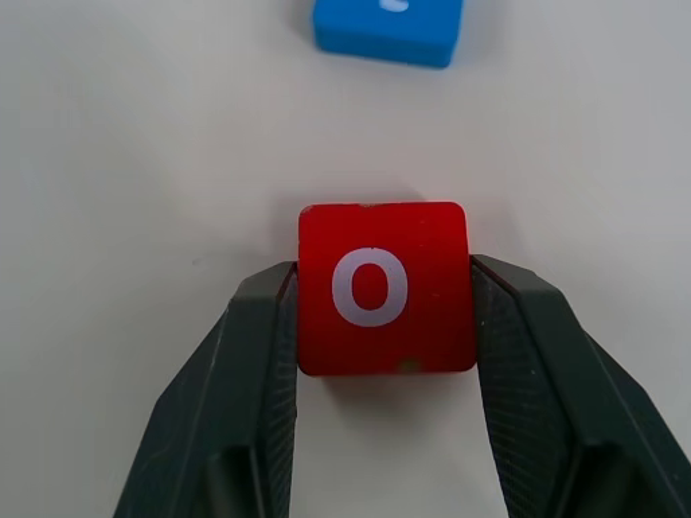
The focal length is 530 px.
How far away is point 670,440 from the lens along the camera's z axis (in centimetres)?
6.1

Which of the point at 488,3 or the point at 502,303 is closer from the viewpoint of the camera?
the point at 502,303

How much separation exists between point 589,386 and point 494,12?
98mm

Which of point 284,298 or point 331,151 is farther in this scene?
point 331,151

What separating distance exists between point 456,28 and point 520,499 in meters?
0.094

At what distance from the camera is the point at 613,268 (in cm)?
11.2

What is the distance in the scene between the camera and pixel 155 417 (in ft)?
0.212

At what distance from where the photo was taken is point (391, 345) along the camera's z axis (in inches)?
3.67

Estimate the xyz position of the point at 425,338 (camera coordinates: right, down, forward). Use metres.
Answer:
(0.014, 0.014, 0.093)

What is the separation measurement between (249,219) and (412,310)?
1.67 inches

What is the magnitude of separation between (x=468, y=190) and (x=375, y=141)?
0.92 inches

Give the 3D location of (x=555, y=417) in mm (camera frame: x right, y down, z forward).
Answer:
(24, 18, 61)

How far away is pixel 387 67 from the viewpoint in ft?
0.401

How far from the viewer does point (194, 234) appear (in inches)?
4.50

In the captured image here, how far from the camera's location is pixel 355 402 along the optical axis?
0.344 feet

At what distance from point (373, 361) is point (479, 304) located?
0.068 feet

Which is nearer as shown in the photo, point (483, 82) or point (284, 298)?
point (284, 298)

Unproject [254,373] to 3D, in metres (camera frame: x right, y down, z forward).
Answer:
(-0.011, 0.014, 0.066)

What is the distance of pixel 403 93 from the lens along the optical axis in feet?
0.397

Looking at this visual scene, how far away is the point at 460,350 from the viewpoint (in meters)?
0.093
